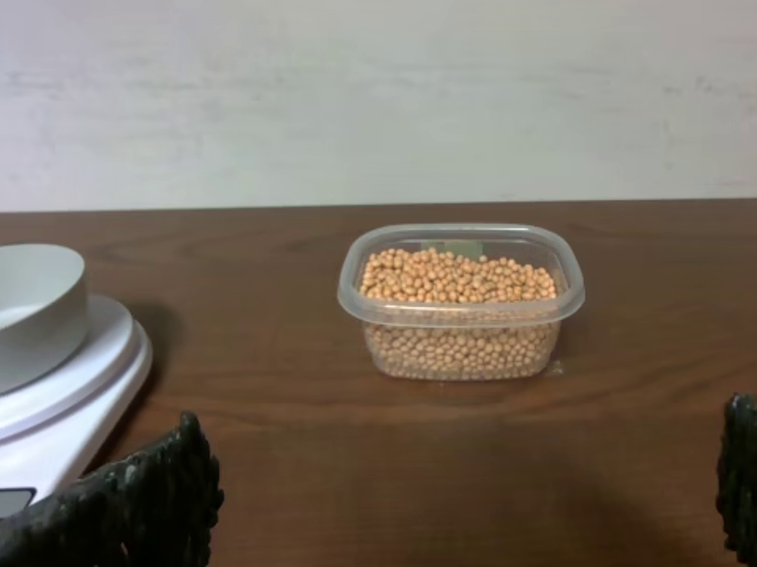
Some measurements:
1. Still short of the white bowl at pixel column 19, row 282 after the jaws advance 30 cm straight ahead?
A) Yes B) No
B) No
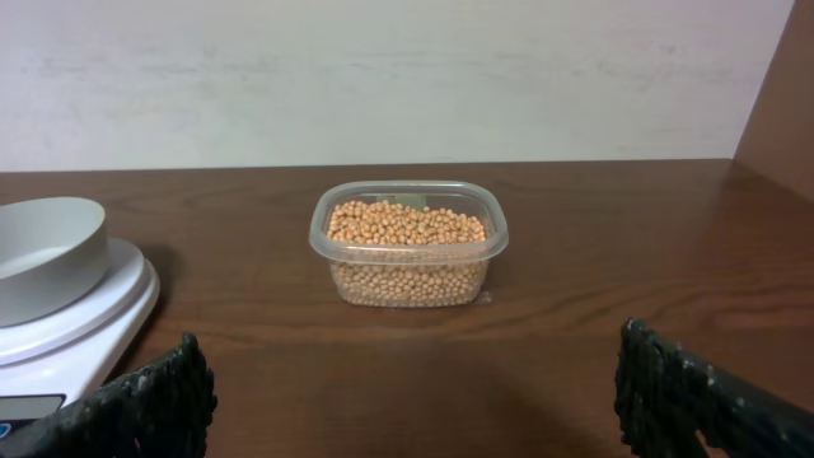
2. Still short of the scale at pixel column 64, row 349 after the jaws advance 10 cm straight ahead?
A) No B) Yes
B) Yes
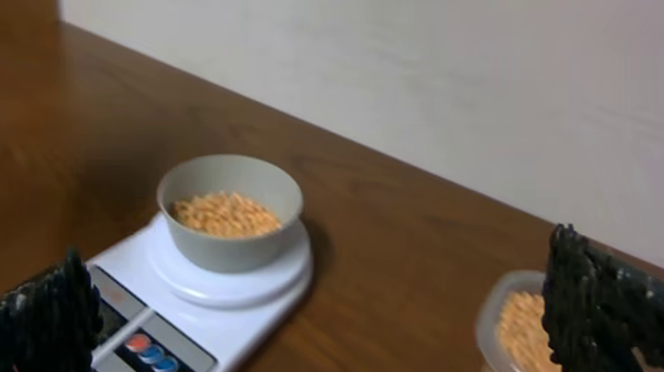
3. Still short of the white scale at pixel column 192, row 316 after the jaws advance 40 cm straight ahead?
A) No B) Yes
A) No
